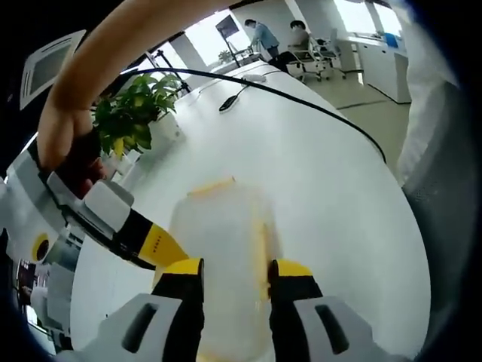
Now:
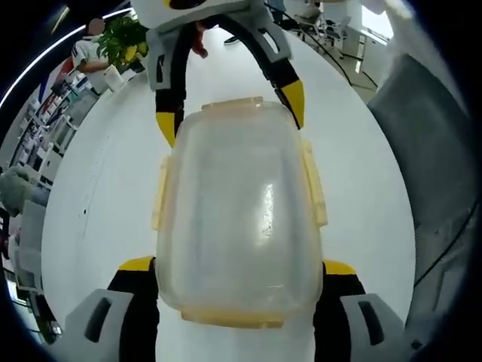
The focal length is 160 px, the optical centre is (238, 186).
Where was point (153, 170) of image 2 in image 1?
hidden
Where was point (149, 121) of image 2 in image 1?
hidden
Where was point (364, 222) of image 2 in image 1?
out of view
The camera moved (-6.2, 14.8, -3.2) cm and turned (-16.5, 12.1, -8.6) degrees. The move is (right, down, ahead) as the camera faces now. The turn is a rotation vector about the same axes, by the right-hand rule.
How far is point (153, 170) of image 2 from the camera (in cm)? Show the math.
In image 1: hidden, so can't triangulate
Depth ≈ 22.1 cm
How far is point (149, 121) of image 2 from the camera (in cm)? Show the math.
In image 1: hidden, so can't triangulate
Depth ≈ 28.4 cm
